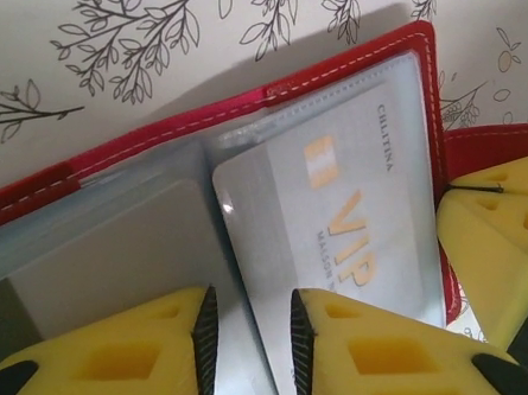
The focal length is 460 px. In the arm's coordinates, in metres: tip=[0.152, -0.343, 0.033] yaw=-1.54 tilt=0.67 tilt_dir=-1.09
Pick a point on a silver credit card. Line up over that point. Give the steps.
Silver credit card: pixel (337, 198)
Going straight down, the gripper lands at: (241, 298)
Gap right in the image ≈ 0.027 m
Gap up in the image ≈ 0.017 m
Image right, in the arm's axes = (cos(yaw), sin(yaw)) = (cos(-1.54), sin(-1.54)) = (0.031, -1.000)
Image up, in the arm's axes = (-sin(yaw), cos(yaw)) = (1.000, 0.031)
Move = gap right × image right + gap up × image up = 0.027 × (0.031, -1.000) + 0.017 × (1.000, 0.031) = (0.018, -0.026) m
Goal = tip + move = (0.152, -0.343) + (0.018, -0.026) = (0.170, -0.369) m
Distance to move = √(0.018² + (-0.026)²) = 0.032 m
Lined up already (within 0.02 m)? 0.032 ≥ 0.02, so no
